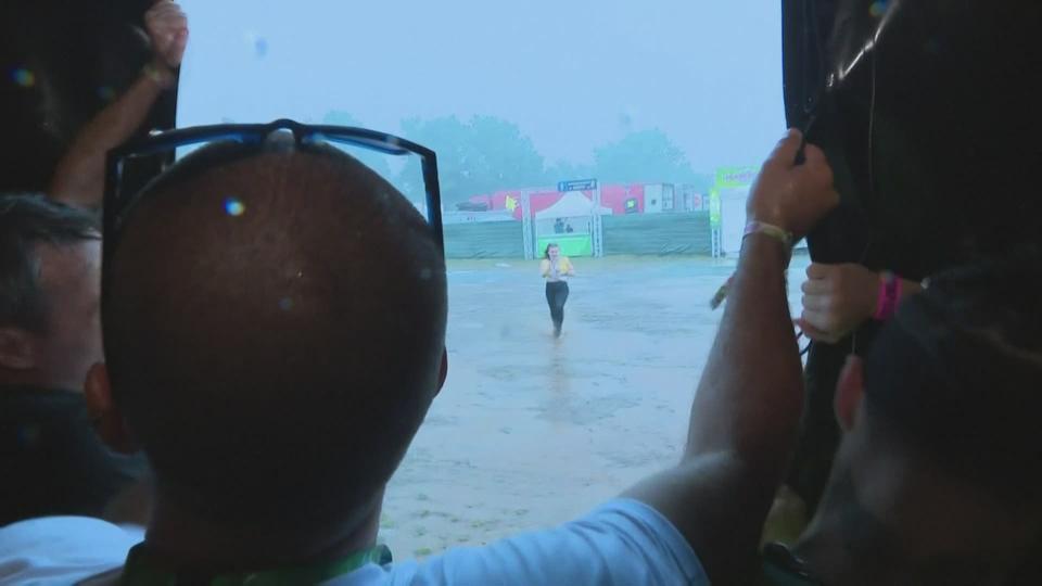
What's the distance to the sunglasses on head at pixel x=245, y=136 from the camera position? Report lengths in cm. 47.4 cm
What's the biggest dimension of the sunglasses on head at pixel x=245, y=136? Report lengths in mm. 143 mm
